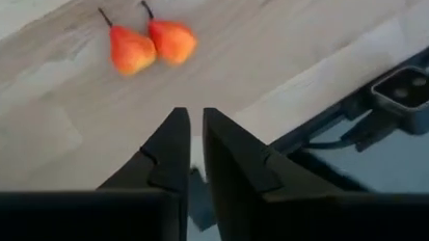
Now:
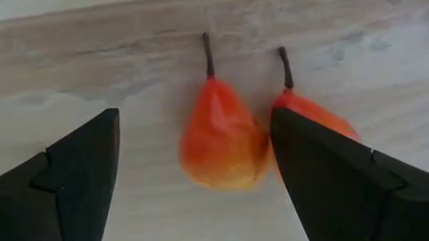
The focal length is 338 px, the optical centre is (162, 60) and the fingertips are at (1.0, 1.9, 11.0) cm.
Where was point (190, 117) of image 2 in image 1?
[111, 50]
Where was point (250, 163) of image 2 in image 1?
[143, 55]
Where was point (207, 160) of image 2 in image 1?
[126, 63]
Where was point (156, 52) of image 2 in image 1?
[82, 26]
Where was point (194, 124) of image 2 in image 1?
[114, 51]
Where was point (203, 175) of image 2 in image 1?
[123, 71]
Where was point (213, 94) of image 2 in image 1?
[116, 34]
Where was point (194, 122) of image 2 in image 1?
[113, 50]
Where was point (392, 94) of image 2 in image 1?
[210, 2]
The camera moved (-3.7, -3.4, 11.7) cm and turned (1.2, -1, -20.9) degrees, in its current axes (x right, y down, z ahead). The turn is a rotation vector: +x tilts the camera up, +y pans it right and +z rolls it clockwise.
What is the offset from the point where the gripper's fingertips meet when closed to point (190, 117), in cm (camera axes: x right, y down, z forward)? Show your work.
Same point in image 1: (111, 50)
Lens distortion: small
Without the rotation = (111, 50) rotated by (-1.2, 1, 20.9) degrees = (123, 41)
Parallax in y = 41 − 117 = -76 px
Pixels from centre = 41 − 60 = -19 px
Depth = (focal length × move down − pixels from centre × move ahead) / parallax = (338 × (-3.4) − (-19) × 11.7) / (-76) = (-1149.2 − (-222.3)) / (-76) = -926.9 / (-76) = 12.2 cm
Right of the camera = (x − centre x) × depth / focal length = (190 − 162) × 12.2 / 338 = 1.0 cm
Down from the camera = (y − centre y) × depth / focal length = (117 − 60) × 12.2 / 338 = 2.1 cm
From the fingertips = (right, down, depth) − fingertips = (1.0, 2.1, 12.2) − (1.0, 1.9, 11.0) = (0.0, 0.2, 1.2) cm
Between the fingers? maybe
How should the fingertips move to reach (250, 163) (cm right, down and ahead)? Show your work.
Same point in image 1: (143, 55)
Lens distortion: small
Without the rotation = (143, 55) rotated by (-1.2, 1, 20.9) degrees = (151, 57)
Parallax in y = 57 − 163 = -106 px
Pixels from centre = 57 − 60 = -3 px
Depth = (focal length × move down − pixels from centre × move ahead) / parallax = (338 × (-3.4) − (-3) × 11.7) / (-106) = (-1149.2 − (-35.1)) / (-106) = -1114.1 / (-106) = 10.5 cm
Right of the camera = (x − centre x) × depth / focal length = (250 − 162) × 10.5 / 338 = 2.7 cm
Down from the camera = (y − centre y) × depth / focal length = (163 − 60) × 10.5 / 338 = 3.2 cm
From the fingertips = (right, down, depth) − fingertips = (2.7, 3.2, 10.5) − (1.0, 1.9, 11.0) = (1.7, 1.3, -0.5) cm
Between the fingers? maybe
